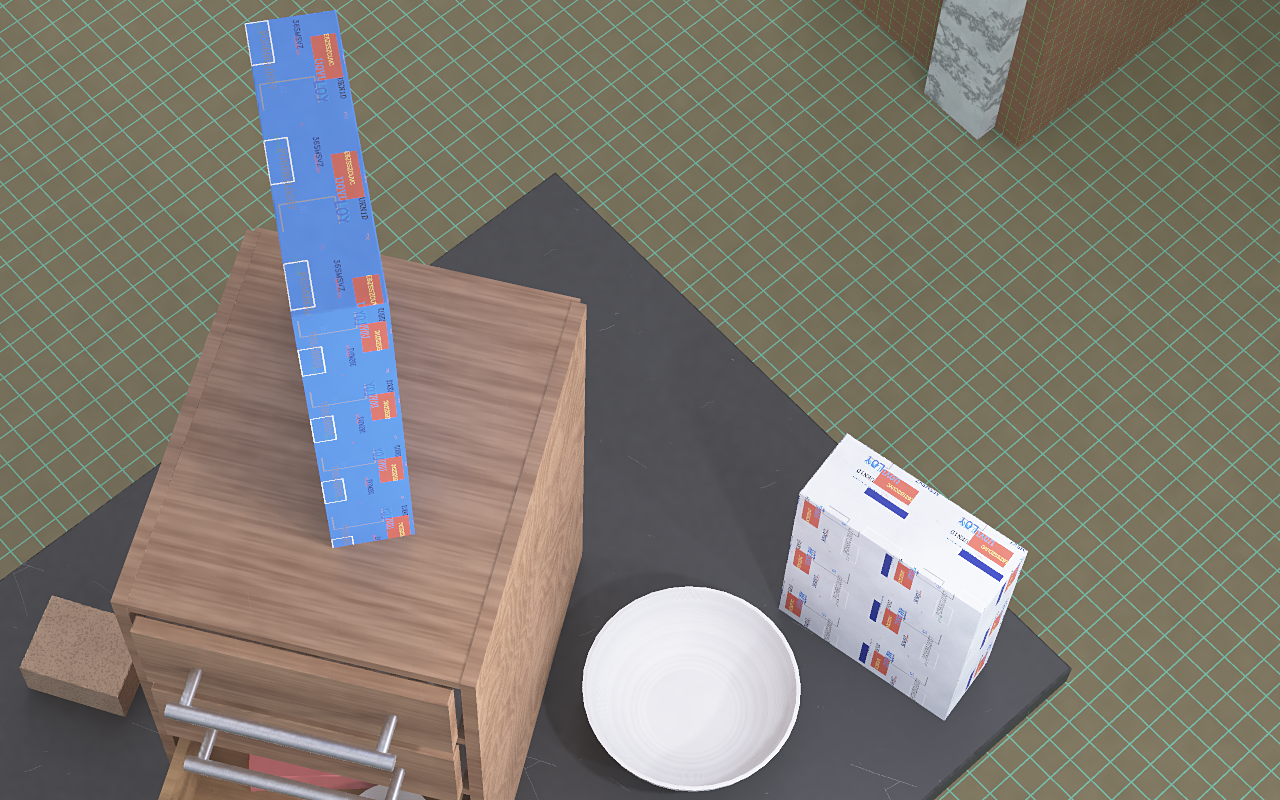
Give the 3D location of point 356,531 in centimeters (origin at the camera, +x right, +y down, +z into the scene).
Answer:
(-17.9, 8.3, 167.4)

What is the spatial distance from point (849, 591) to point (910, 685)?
0.110 meters

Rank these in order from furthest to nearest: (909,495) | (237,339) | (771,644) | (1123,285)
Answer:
(1123,285) > (771,644) > (909,495) > (237,339)

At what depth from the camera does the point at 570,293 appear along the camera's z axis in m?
2.243

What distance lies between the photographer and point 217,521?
1.696 metres

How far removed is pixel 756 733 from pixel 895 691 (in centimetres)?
11.9

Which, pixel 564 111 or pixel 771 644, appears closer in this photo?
pixel 771 644

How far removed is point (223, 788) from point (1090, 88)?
1.834 m

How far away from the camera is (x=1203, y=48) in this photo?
11.219ft

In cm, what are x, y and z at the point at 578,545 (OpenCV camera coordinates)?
(-4.8, 11.4, 208.4)

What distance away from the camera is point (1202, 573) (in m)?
3.067

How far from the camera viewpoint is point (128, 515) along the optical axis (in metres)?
2.134

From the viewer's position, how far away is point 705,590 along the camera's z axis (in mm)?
2060

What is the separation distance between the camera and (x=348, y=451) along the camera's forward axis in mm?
1577

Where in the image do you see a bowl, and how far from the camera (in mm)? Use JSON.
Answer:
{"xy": [691, 688], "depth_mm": 2072}

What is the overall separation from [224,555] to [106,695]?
38.6cm

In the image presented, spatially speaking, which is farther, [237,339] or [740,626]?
[740,626]

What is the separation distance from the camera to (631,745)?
6.691 ft
